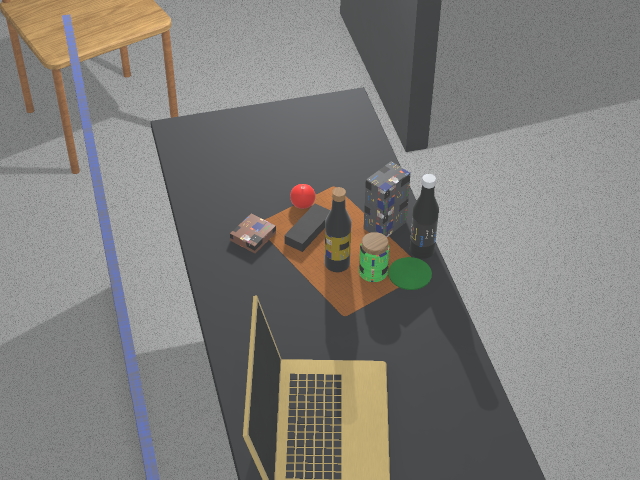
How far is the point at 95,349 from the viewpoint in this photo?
3363 mm

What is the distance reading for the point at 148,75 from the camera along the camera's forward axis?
4.268 metres

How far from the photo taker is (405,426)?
242.6cm

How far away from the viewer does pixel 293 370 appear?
2512mm

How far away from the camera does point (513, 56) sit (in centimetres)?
436.4

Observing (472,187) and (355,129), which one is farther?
(472,187)

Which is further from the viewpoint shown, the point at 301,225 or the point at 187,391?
the point at 187,391

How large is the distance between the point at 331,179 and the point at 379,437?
802 millimetres

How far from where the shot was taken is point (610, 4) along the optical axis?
4608 millimetres

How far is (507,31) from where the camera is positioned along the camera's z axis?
4.476 meters

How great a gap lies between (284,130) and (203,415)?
2.670ft

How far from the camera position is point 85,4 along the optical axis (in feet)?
12.406

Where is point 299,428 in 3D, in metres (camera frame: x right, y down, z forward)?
(-0.042, 0.390, 2.405)

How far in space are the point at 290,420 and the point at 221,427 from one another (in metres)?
0.795

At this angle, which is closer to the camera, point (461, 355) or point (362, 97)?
point (461, 355)

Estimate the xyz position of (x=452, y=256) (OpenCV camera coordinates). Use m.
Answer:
(0.414, 0.052, 3.633)

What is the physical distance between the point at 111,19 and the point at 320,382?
1730 millimetres

